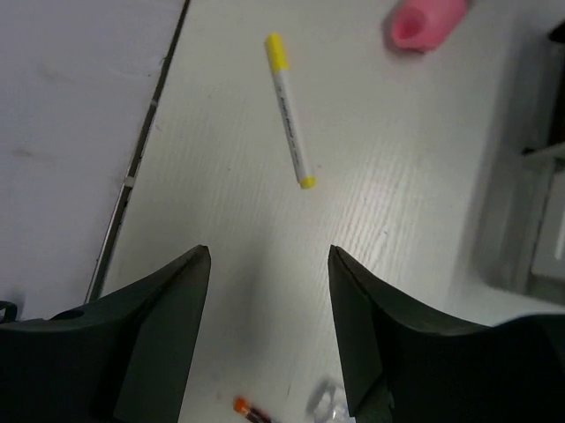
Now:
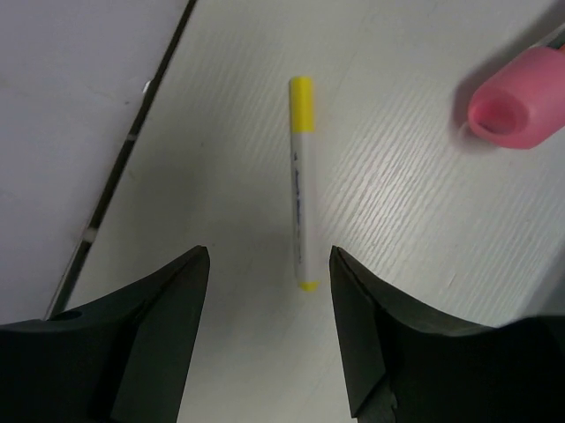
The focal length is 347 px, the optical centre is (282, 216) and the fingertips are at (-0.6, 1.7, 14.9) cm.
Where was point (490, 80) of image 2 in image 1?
[399, 5]
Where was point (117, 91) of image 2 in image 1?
[141, 68]
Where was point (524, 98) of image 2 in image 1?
[423, 7]
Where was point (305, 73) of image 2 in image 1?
[272, 33]
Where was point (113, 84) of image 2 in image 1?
[137, 64]
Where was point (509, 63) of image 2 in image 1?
out of view
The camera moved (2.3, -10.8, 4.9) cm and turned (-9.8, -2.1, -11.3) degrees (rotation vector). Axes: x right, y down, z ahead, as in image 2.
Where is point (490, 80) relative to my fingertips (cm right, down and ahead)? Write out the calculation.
Same point in image 1: (399, 5)
Lens distortion: small
Without the rotation = (399, 5) rotated by (9.8, 2.1, 11.3) degrees = (481, -57)
Parallax in y = -57 − 80 = -137 px
Pixels from centre = -57 − 216 = -273 px
Depth = (focal length × move down − pixels from centre × move ahead) ÷ parallax = (347 × (-10.8) − (-273) × 4.9) ÷ (-137) = (-3747.6 − (-1337.7)) ÷ (-137) = -2409.9 ÷ (-137) = 17.6 cm
Right of the camera ≈ 10.7 cm
Down from the camera ≈ -7.0 cm
Offset = (right, down, depth) − fingertips = (10.7, -7.0, 17.6) − (-0.6, 1.7, 14.9) = (11.3, -8.7, 2.7) cm
Between the fingers? no
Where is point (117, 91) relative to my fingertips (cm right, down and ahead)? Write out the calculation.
Same point in image 1: (141, 68)
Lens distortion: small
Without the rotation = (141, 68) rotated by (9.8, 2.1, 11.3) degrees = (183, -32)
Parallax in y = -32 − 91 = -123 px
Pixels from centre = -32 − 216 = -248 px
Depth = (focal length × move down − pixels from centre × move ahead) ÷ parallax = (347 × (-10.8) − (-248) × 4.9) ÷ (-123) = (-3747.6 − (-1215.2)) ÷ (-123) = -2532.4 ÷ (-123) = 20.6 cm
Right of the camera ≈ -9.9 cm
Down from the camera ≈ -7.6 cm
Offset = (right, down, depth) − fingertips = (-9.9, -7.6, 20.6) − (-0.6, 1.7, 14.9) = (-9.3, -9.3, 5.7) cm
Between the fingers? no
